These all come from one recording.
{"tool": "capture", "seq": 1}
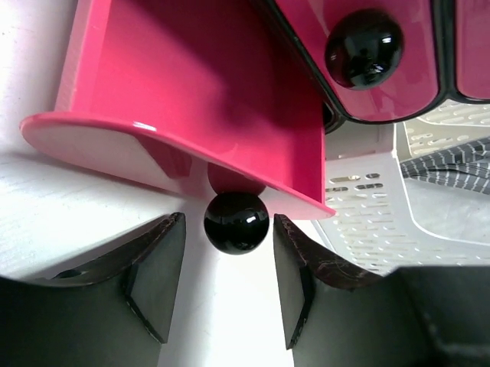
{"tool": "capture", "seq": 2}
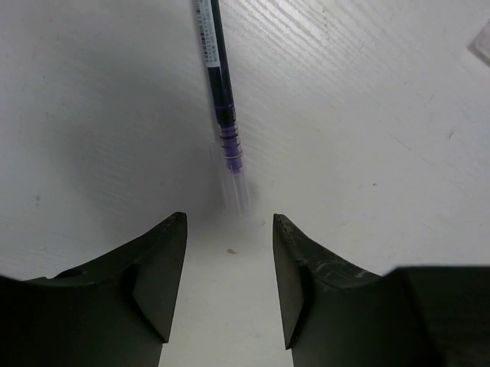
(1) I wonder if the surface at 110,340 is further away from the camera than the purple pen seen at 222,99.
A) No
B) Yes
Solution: A
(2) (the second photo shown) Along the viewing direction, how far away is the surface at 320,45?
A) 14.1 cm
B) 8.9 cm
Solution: A
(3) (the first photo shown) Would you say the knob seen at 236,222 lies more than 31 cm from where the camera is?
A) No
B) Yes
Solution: A
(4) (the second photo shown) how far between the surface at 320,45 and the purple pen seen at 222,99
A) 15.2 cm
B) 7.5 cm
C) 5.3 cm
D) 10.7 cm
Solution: C
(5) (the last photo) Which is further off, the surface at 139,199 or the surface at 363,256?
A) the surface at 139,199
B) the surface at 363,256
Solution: B
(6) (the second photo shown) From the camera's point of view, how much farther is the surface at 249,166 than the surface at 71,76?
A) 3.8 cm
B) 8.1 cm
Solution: A
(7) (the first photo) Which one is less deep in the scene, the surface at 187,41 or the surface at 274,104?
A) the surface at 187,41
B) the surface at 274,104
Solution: A
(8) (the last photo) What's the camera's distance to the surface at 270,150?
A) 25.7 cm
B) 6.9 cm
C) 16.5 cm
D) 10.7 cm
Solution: C
